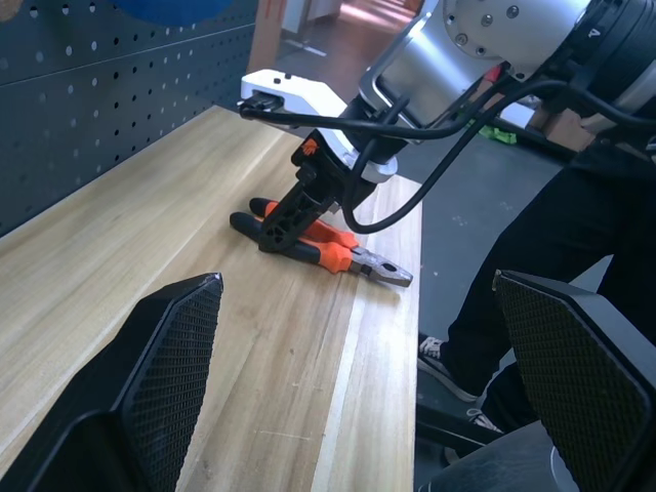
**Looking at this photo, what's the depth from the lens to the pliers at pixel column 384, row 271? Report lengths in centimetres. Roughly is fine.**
Somewhere near 33 centimetres.

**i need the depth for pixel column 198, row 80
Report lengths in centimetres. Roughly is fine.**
Its depth is about 45 centimetres.

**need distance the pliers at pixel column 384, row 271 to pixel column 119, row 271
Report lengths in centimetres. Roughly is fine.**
Best guess: 20 centimetres.

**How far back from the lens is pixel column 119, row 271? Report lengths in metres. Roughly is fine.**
Looks like 0.27 metres.

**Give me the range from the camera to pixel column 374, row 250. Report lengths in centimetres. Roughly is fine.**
I'd estimate 38 centimetres.

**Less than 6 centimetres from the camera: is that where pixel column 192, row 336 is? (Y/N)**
N.

